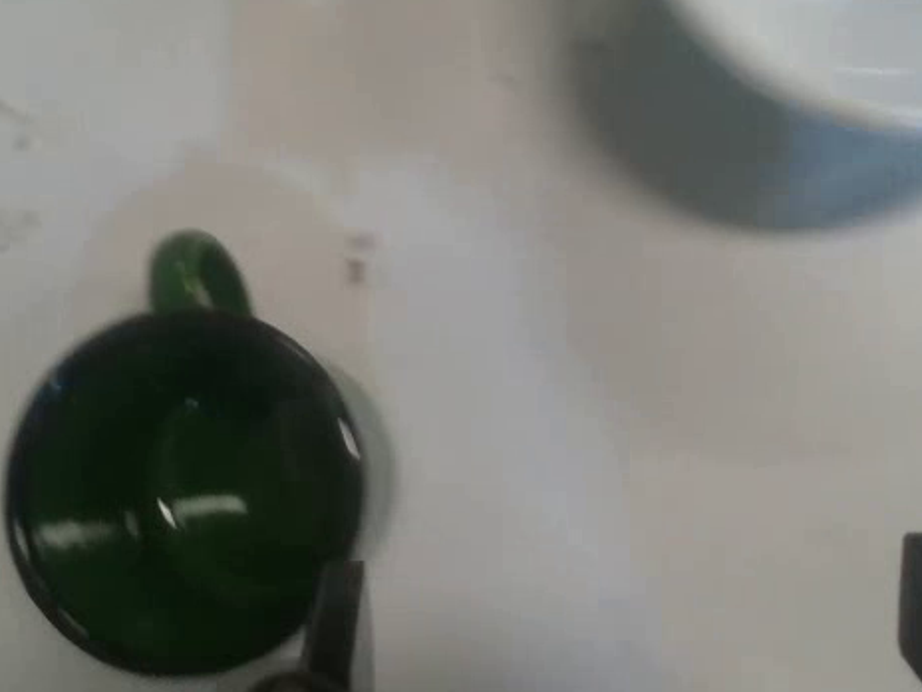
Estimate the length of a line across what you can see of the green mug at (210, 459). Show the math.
Physical size ≈ 9.1 cm
Edges: (59, 633), (305, 351)
Size in the image = √((305 − 59)² + (633 − 351)²) = 374 px
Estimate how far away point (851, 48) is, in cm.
33.1
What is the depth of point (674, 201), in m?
0.34
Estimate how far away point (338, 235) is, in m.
0.36
